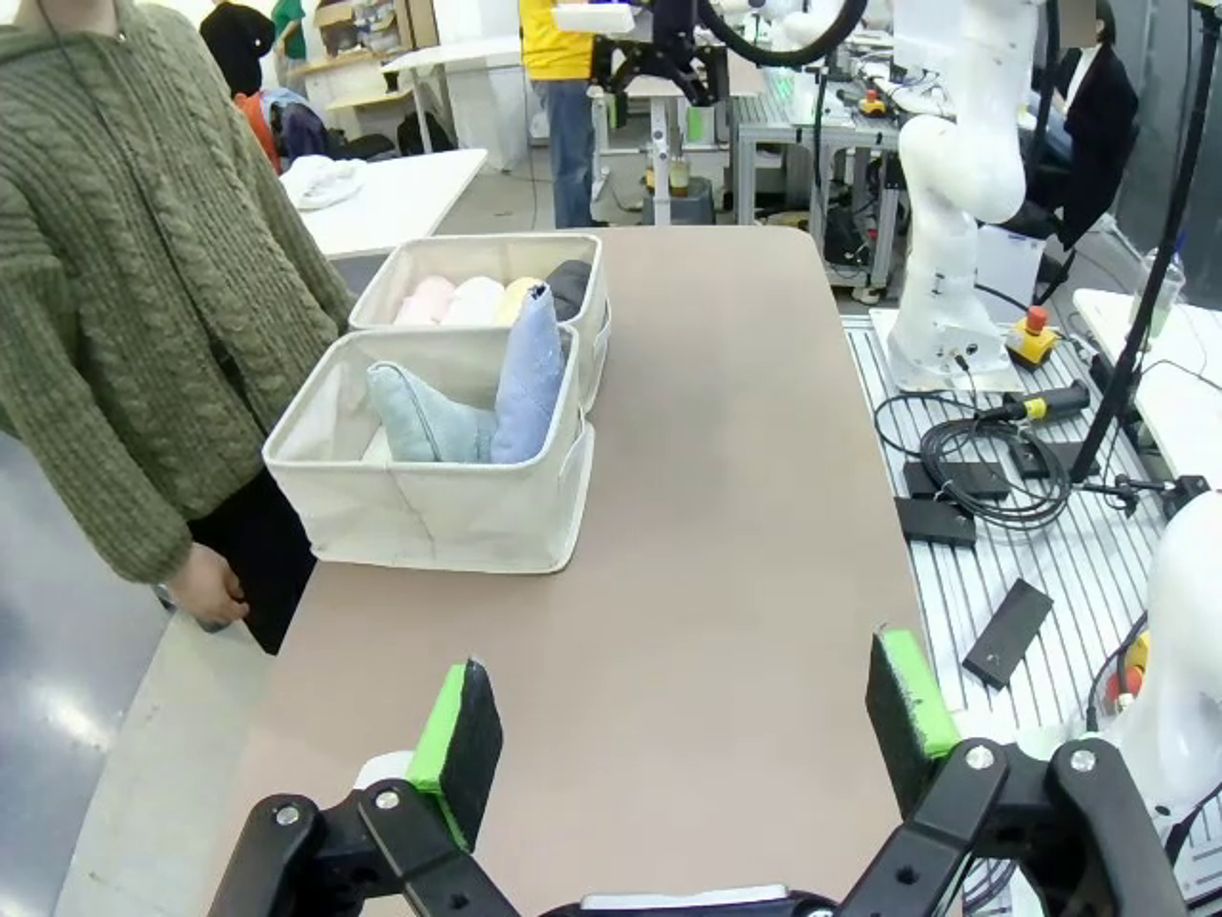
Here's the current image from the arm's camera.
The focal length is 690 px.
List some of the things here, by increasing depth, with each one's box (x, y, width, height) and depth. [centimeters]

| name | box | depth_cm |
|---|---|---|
| white fabric storage bin | [263, 329, 331, 244] | 59.5 |
| blue rolled cloth | [491, 285, 74, 179] | 64.4 |
| white cloth | [361, 426, 32, 40] | 78.4 |
| dark gray rolled cloth | [546, 260, 46, 61] | 83.9 |
| white cloth | [441, 275, 65, 52] | 88.4 |
| white fabric storage bin | [349, 233, 262, 178] | 90.3 |
| white cloth | [281, 155, 86, 55] | 149.3 |

